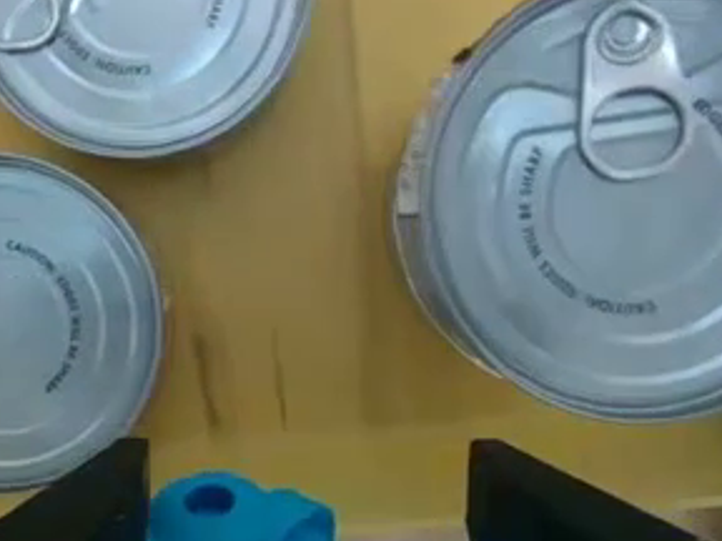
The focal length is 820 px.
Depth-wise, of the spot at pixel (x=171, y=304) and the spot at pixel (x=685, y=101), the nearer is the spot at pixel (x=685, y=101).
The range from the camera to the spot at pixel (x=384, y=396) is 236 millimeters.
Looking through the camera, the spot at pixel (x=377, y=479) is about 237 millimeters away.
